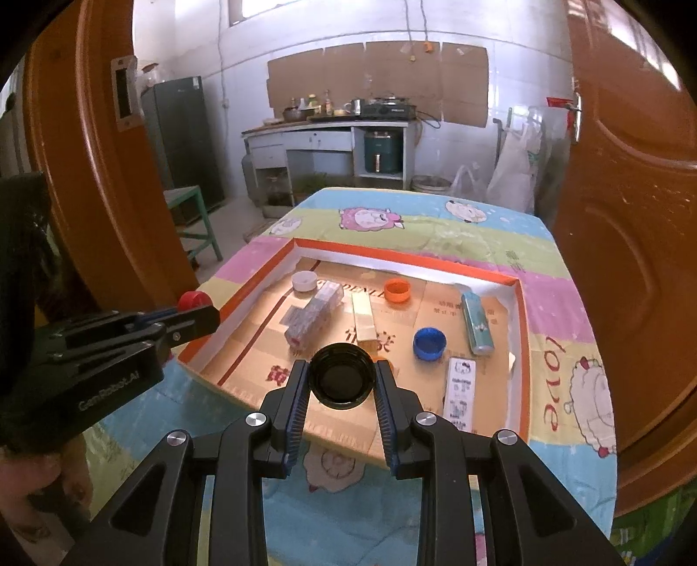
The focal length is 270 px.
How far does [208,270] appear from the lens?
5.126 ft

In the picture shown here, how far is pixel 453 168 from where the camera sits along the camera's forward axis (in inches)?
66.21

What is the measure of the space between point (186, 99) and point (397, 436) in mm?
2874

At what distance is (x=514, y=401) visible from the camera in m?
0.182

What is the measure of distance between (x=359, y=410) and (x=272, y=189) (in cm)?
210.6

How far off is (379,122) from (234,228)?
1.398m

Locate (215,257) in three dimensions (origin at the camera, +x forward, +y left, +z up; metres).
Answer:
(1.670, 0.871, 0.273)

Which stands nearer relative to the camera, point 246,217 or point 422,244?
point 422,244

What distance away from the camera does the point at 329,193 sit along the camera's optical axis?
593 millimetres

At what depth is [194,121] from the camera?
1.880 metres

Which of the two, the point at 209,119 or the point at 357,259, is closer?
the point at 357,259

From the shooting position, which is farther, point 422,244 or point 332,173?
point 332,173

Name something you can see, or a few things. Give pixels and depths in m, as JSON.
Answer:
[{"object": "tabletop", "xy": [562, 305], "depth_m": 0.268}, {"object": "shallow cardboard tray", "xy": [521, 348], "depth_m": 0.206}, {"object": "blue cap", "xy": [429, 343], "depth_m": 0.235}]

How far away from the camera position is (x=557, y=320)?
251mm

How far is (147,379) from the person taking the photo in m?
0.091

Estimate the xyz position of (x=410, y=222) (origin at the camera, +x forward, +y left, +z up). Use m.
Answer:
(0.448, -0.116, 0.132)

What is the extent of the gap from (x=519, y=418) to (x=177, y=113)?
2839mm

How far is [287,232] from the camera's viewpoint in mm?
451
